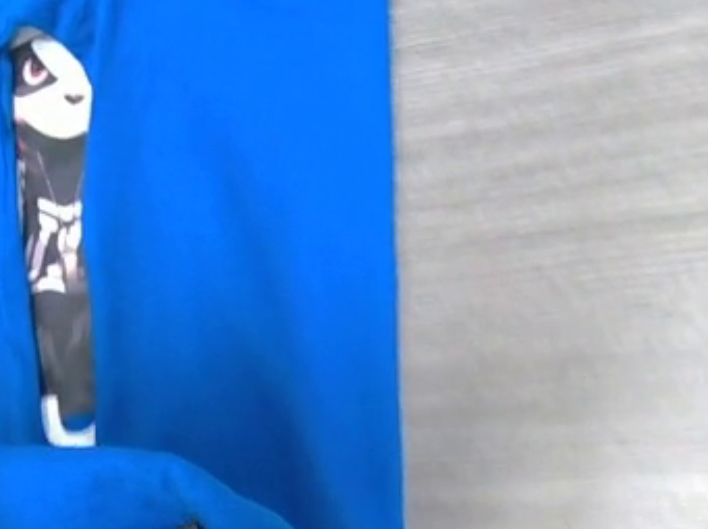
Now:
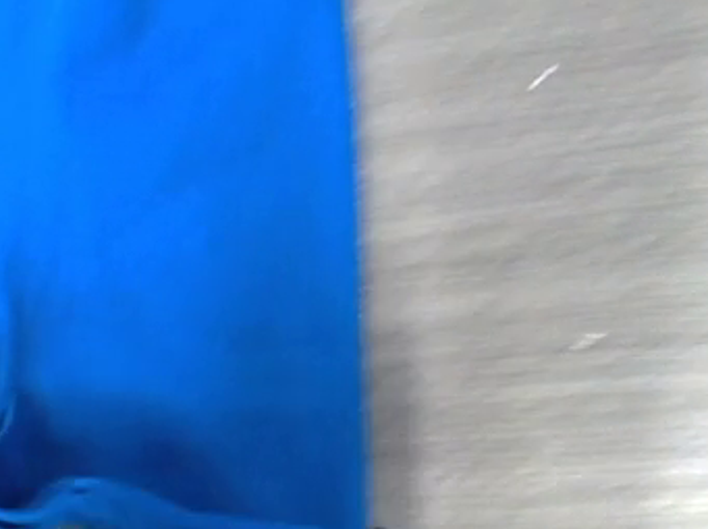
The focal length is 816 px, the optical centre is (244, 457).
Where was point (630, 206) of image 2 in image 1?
out of view
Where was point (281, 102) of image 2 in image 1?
out of view
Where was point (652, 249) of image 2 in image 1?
out of view
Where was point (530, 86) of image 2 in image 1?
out of view
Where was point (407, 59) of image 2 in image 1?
out of view
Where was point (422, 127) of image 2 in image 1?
out of view
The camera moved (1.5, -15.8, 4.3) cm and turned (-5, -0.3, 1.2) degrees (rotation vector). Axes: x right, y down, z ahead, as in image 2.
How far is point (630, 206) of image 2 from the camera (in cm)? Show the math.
Match in image 1: out of view, so can't triangulate
Depth ≈ 19.1 cm
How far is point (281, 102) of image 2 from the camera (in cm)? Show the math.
Match in image 1: out of view, so can't triangulate
Depth ≈ 20.6 cm
